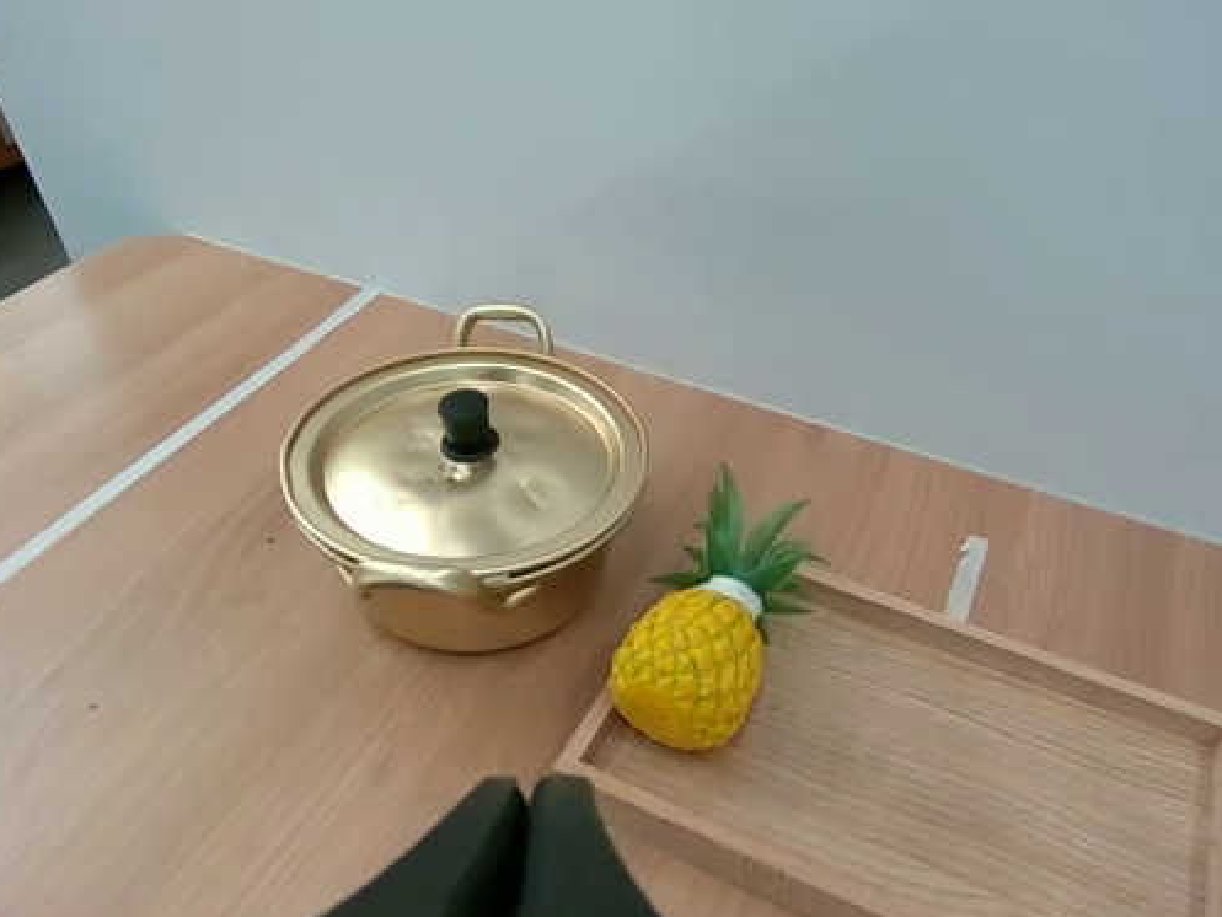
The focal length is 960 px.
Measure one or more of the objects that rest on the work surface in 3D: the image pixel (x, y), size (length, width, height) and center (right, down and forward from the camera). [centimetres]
gold pot: [470, 500], [16.4, 16.2, 10.0], [-6.7, 1.7, 46.5] cm

